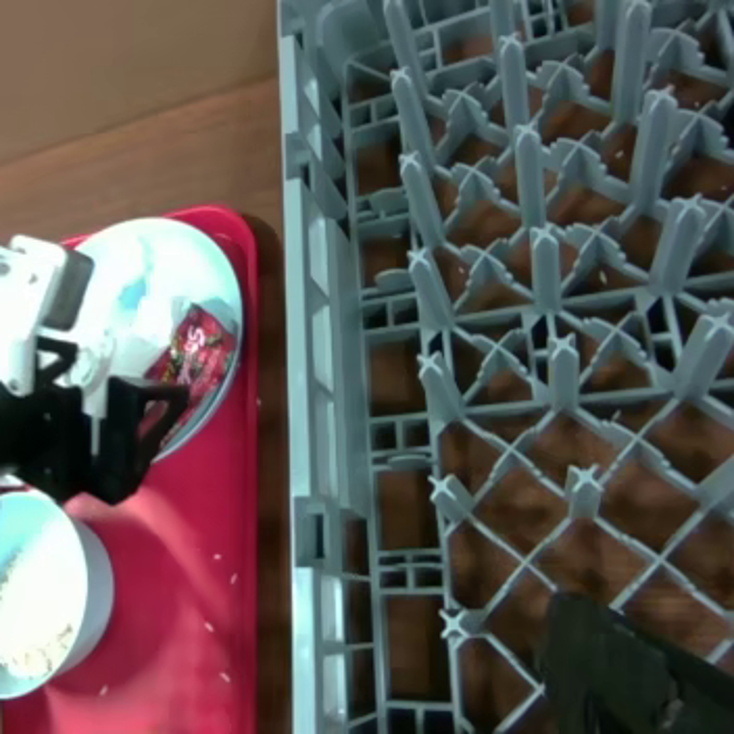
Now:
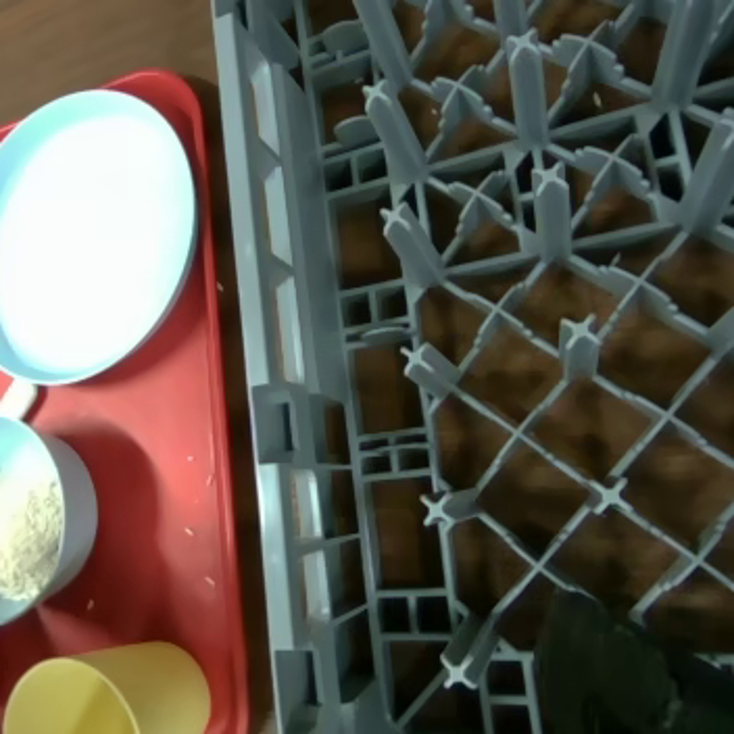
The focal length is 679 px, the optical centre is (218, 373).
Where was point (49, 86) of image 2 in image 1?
[118, 206]
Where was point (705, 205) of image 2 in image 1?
[693, 379]
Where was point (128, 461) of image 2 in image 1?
[151, 556]
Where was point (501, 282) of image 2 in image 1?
[515, 425]
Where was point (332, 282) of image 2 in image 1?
[364, 409]
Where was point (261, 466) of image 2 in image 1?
[297, 568]
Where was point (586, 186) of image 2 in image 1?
[593, 350]
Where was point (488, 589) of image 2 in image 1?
[492, 709]
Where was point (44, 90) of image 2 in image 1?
[114, 210]
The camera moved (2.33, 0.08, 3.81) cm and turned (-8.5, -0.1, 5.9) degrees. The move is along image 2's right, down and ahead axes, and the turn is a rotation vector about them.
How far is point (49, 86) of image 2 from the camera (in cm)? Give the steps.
Match in image 1: (118, 206)
Lens distortion: small
Without the rotation = (118, 206) rotated by (8.5, 0.1, -5.9) degrees = (92, 106)
Parallax in x = 92 - 49 = 43 px
Pixels from centre = 92 - 218 = -126 px
Depth = (focal length * move right - pixels from centre * move ahead) / parallax = (679 * 2.33 - (-126) * 3.81) / 43 = (1582.07 - (-480.06)) / 43 = 2062.13 / 43 = 48.0 cm
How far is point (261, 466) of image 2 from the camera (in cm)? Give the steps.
Match in image 1: (297, 568)
Lens distortion: small
Without the rotation = (297, 568) rotated by (8.5, 0.1, -5.9) degrees = (310, 454)
Parallax in x = 310 - 261 = 49 px
Pixels from centre = 310 - 218 = 92 px
Depth = (focal length * move right - pixels from centre * move ahead) / parallax = (679 * 2.33 - 92 * 3.81) / 49 = (1582.07 - 350.52) / 49 = 1231.55 / 49 = 25.1 cm
